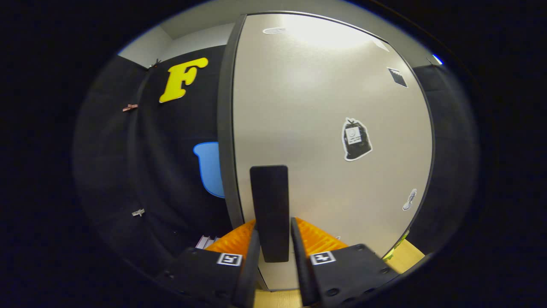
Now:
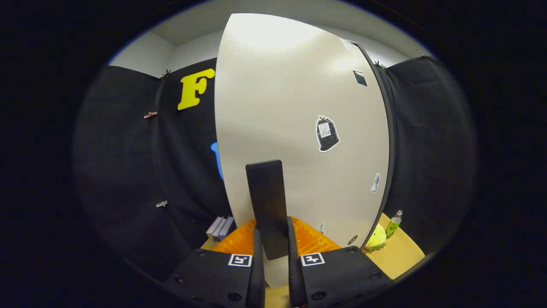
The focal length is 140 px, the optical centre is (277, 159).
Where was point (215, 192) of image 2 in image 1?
[196, 202]
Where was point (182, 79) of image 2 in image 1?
[170, 69]
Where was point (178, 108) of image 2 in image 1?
[160, 100]
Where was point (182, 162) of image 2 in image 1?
[159, 165]
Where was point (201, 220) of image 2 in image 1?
[182, 232]
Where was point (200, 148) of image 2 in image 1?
[181, 149]
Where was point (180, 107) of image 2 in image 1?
[163, 99]
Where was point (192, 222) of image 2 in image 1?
[174, 234]
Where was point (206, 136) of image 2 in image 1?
[191, 135]
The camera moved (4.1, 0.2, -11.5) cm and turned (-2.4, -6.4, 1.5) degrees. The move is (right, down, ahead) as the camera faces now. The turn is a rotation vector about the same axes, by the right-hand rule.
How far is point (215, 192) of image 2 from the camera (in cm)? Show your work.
Match in image 1: (196, 202)
Lens distortion: too large to triangulate
Estimated depth ≈ 72.8 cm
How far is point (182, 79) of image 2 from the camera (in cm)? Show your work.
Match in image 1: (170, 69)
Lens distortion: too large to triangulate
Estimated depth ≈ 57.8 cm
